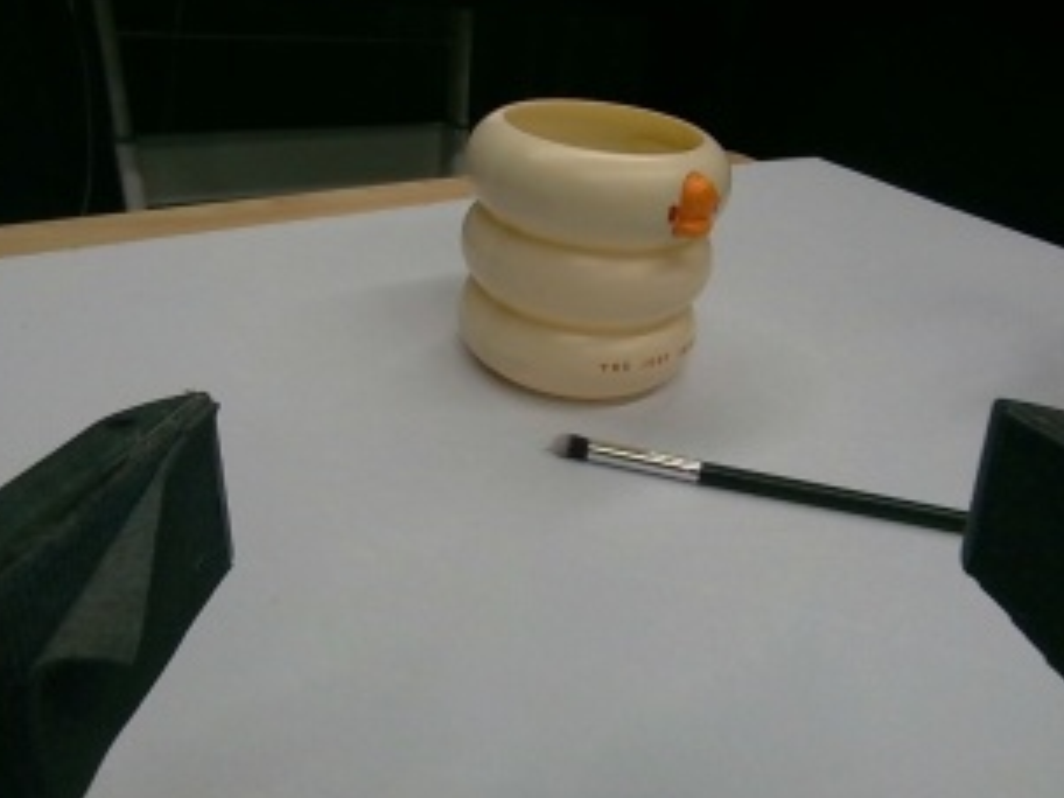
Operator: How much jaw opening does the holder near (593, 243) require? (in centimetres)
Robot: 9.6cm.
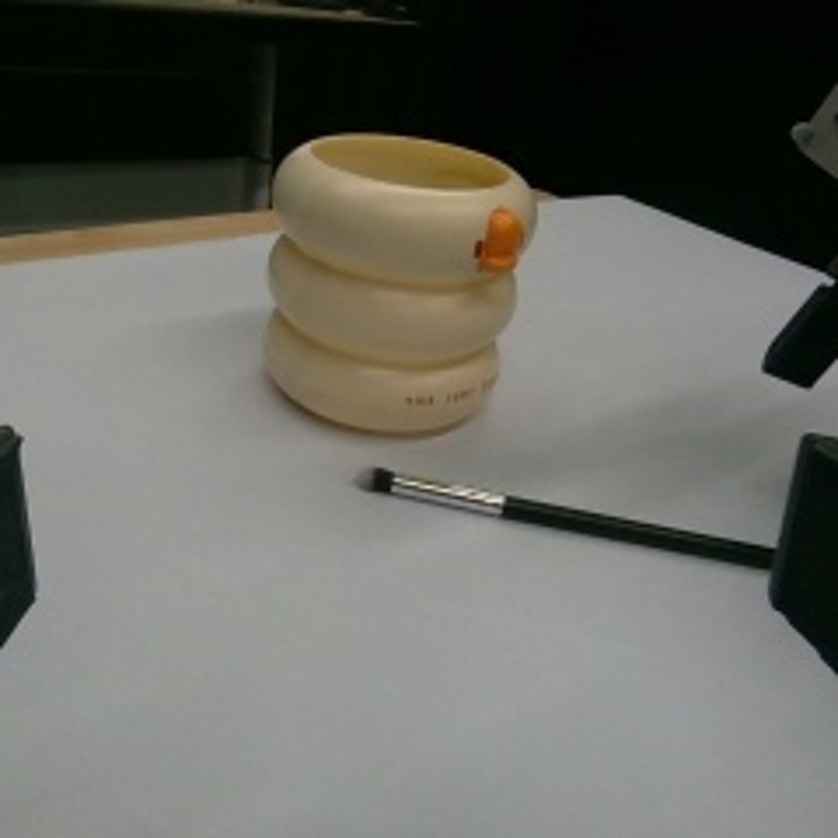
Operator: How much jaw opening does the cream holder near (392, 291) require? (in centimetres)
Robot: 9.4cm.
